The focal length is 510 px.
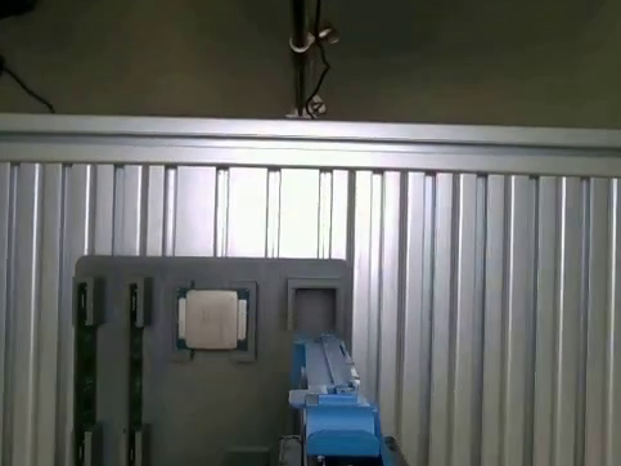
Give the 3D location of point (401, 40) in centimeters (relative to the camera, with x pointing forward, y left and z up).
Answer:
(124.1, -21.9, 46.2)

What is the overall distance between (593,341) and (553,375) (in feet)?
0.131

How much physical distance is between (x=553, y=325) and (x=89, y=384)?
0.348 m

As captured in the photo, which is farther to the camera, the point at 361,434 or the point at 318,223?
the point at 318,223

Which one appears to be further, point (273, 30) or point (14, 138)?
point (273, 30)

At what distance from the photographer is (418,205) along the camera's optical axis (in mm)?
388

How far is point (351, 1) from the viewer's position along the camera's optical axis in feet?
4.082

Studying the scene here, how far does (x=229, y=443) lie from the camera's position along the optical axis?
1.191 ft

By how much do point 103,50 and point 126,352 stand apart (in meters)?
1.089

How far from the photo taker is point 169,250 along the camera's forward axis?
379 millimetres

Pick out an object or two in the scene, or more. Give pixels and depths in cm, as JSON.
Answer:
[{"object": "tray", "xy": [260, 430], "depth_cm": 36.4}, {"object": "chip", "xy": [210, 321], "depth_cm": 35.5}]

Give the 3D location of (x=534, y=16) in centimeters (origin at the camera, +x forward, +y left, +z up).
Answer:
(126.8, -54.8, 53.1)

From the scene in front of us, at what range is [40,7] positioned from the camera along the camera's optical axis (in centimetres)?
122.4

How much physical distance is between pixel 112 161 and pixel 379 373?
10.16 inches

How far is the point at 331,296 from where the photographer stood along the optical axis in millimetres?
372

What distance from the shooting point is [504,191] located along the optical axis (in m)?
0.392

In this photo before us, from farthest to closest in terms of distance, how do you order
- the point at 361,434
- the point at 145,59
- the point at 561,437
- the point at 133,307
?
the point at 145,59 → the point at 561,437 → the point at 133,307 → the point at 361,434

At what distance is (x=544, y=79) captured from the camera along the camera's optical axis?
49.37 inches
